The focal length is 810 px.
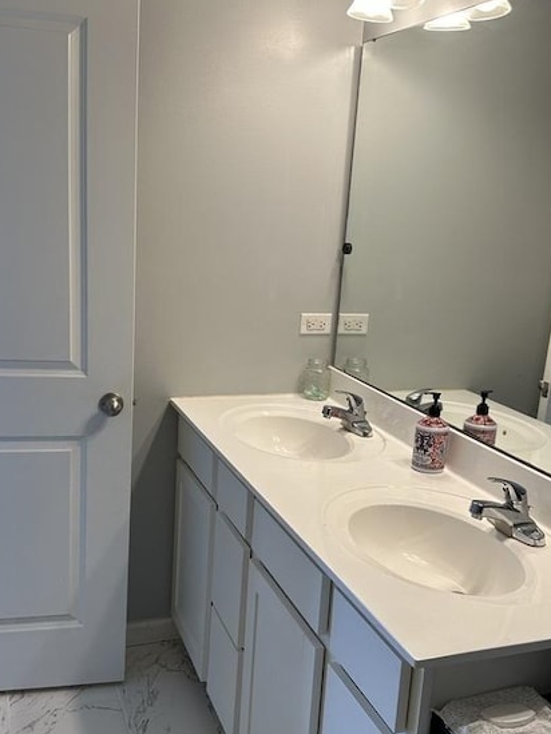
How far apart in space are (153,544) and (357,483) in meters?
1.03

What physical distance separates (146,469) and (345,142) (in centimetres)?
125

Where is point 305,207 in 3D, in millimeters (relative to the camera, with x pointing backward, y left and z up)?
(-2649, -97, 514)

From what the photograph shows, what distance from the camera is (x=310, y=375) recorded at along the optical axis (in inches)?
108

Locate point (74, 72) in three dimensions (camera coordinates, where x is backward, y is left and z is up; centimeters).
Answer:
(-218, 54, 78)

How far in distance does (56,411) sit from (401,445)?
1.01m

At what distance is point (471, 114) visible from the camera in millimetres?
2213

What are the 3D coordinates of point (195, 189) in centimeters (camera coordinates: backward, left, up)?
(-252, 25, 55)

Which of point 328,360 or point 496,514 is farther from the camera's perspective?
point 328,360

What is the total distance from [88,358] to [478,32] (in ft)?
4.49

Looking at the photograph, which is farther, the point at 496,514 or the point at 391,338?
the point at 391,338

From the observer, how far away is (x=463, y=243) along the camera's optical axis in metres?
2.25

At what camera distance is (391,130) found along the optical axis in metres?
2.53

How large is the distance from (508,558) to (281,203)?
4.65 feet

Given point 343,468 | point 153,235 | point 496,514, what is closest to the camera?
point 496,514

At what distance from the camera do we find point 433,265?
2.38 m

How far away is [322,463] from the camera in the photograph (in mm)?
2098

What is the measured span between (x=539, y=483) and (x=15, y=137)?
1591mm

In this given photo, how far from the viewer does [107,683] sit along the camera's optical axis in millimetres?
2538

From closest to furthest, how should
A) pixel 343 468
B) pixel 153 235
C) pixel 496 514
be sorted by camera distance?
pixel 496 514
pixel 343 468
pixel 153 235

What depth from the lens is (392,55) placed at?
2495mm

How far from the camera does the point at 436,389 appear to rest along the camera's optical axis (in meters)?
2.31
